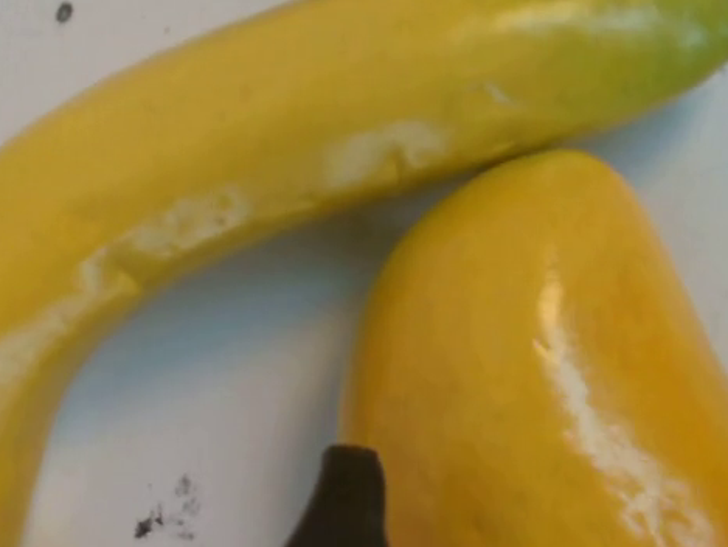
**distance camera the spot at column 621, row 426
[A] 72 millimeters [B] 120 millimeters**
[B]

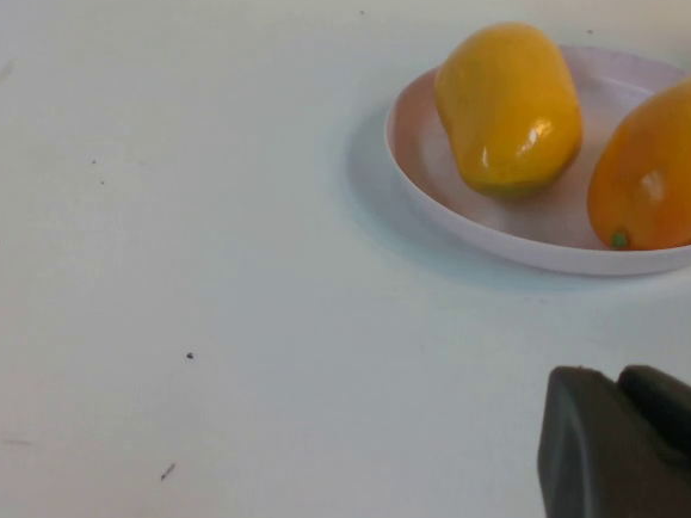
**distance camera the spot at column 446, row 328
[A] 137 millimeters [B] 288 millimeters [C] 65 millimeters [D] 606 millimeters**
[B]

